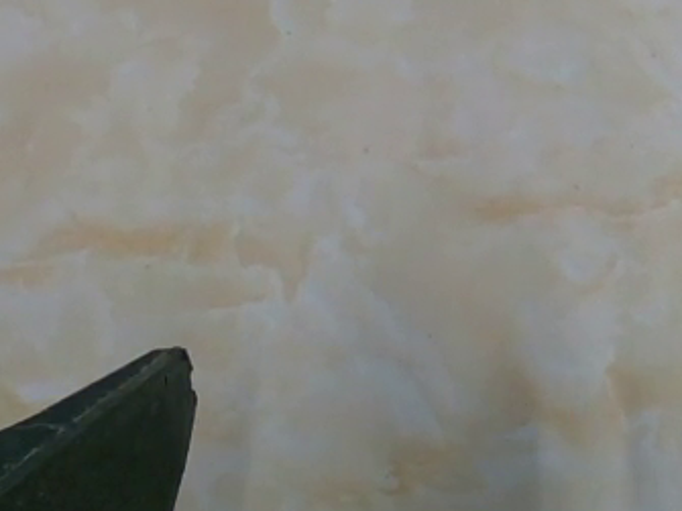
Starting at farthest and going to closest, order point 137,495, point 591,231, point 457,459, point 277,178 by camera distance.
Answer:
point 277,178 → point 591,231 → point 457,459 → point 137,495

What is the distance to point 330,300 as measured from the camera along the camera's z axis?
227mm

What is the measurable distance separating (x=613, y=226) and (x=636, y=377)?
0.042 meters

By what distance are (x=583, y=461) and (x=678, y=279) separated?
0.054 m

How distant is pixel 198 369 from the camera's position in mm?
223

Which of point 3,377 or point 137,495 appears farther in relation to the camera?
point 3,377

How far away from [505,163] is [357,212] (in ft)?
0.141

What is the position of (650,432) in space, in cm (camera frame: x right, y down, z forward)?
(7.3, 4.2, 20.0)

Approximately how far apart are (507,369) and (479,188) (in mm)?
52

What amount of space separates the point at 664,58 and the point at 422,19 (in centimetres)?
7.3

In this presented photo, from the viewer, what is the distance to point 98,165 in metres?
0.256

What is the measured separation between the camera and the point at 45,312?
0.775 feet

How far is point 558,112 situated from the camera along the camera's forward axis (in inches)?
9.64

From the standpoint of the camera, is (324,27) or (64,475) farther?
(324,27)

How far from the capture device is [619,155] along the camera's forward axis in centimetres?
23.6

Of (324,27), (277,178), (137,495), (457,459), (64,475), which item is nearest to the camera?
(64,475)

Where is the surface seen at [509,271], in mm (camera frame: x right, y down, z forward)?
(44, 4, 224)

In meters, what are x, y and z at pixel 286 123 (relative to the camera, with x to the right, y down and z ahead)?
(-0.015, -0.038, 0.255)

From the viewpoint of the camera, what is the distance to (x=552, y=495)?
197mm

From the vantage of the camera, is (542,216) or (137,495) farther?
(542,216)

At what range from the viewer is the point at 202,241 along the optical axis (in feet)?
0.789

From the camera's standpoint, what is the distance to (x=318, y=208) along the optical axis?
0.240 metres

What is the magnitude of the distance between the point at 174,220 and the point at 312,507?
0.287ft
